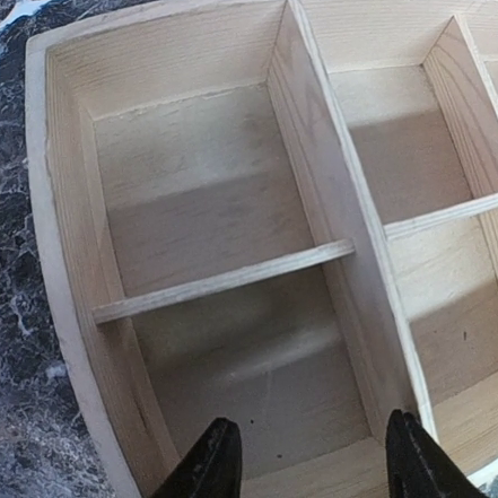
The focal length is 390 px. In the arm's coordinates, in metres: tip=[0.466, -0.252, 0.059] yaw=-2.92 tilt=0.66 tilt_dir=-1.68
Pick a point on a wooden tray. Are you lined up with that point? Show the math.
Wooden tray: at (294, 178)
Going straight down, the gripper lands at: (284, 396)
Gap right in the image ~ 0.003 m
Gap up in the image ~ 0.079 m
Image right, in the arm's axes = (cos(yaw), sin(yaw)) = (cos(-2.92), sin(-2.92)) = (-0.976, -0.220)
Image up, in the arm's axes = (-sin(yaw), cos(yaw)) = (0.220, -0.976)
Move = gap right * image right + gap up * image up = 0.003 * (-0.976, -0.220) + 0.079 * (0.220, -0.976) = (0.014, -0.078) m
Target = tip + move = (0.466, -0.252) + (0.014, -0.078) = (0.480, -0.330) m
Distance to move = sqrt(0.014**2 + (-0.078)**2) = 0.079 m
Lined up (within 0.02 m)? 0.079 >= 0.02, so no
